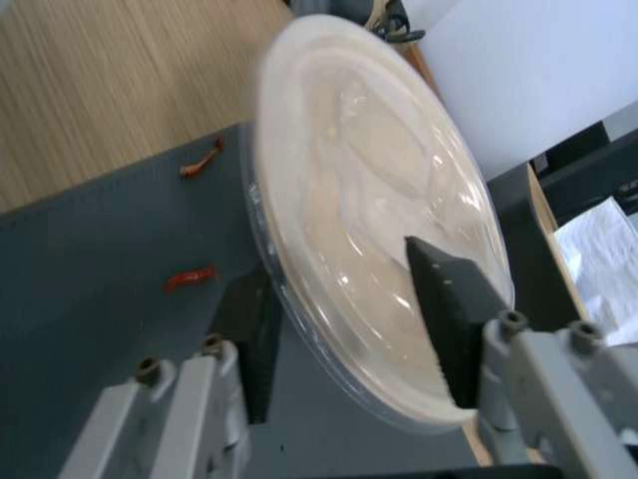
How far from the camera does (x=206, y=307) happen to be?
152mm

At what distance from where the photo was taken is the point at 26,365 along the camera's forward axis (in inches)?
4.19

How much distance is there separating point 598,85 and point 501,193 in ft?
0.329

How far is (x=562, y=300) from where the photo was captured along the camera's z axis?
0.963 ft

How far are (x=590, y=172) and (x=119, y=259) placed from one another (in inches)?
22.63

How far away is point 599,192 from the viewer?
1.505ft

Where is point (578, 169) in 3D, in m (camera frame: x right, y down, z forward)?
(0.377, -0.081, 0.464)

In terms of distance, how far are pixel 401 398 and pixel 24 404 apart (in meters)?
0.137

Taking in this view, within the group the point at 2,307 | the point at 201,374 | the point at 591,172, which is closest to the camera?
the point at 201,374

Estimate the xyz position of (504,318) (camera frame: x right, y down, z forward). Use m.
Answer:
(0.044, 0.013, 0.077)

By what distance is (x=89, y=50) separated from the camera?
0.480ft

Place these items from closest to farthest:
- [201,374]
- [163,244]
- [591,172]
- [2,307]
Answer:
[201,374] → [2,307] → [163,244] → [591,172]

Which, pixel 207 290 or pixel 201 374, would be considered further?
pixel 207 290

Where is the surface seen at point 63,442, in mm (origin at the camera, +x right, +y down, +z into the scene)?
(-86, 50, 107)

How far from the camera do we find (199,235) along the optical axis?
0.520 feet

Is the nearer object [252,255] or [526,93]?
[252,255]

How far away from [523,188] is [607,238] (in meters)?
0.090

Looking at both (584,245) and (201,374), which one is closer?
(201,374)

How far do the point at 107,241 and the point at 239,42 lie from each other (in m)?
0.133

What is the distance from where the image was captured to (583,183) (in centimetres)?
46.5

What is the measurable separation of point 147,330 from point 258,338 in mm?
73

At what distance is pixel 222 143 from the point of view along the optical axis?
0.183 meters

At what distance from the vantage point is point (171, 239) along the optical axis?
0.488 ft
